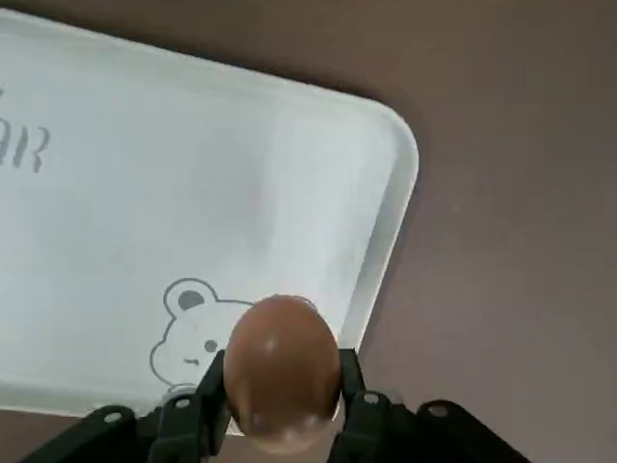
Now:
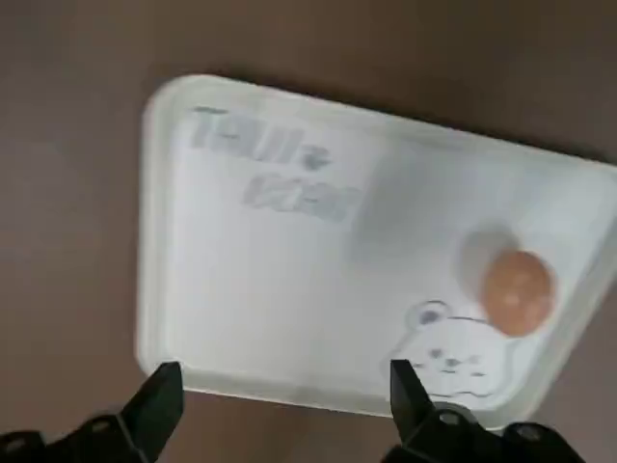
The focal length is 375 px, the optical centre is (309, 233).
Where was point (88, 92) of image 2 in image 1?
out of view
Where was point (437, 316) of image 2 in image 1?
[199, 298]
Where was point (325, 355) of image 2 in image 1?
[72, 348]
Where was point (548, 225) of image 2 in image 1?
[309, 182]
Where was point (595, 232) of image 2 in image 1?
[370, 192]
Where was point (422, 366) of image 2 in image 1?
[197, 362]
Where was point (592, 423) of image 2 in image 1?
hidden
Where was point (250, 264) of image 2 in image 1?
out of view
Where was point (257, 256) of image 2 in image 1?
out of view
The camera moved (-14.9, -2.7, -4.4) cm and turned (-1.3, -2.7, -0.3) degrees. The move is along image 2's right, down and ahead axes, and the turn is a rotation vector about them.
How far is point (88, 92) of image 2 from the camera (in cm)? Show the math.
Same point in image 1: out of view, so can't triangulate
Depth by eye ≈ 21.3 cm
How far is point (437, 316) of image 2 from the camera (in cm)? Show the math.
Same point in image 1: (199, 298)
Lens distortion: small
Without the rotation = (199, 298) rotated by (1.3, 2.7, 0.3) degrees = (218, 288)
Disparity in x = 218 − 437 = -219 px
Pixels from centre = 218 − 309 = -91 px
Depth = (focal length × move right − pixels from centre × move ahead) / disparity = (375 × (-14.9) − (-91) × (-4.4)) / (-219) = (-5587.5 − 400.4) / (-219) = -5987.9 / (-219) = 27.3 cm
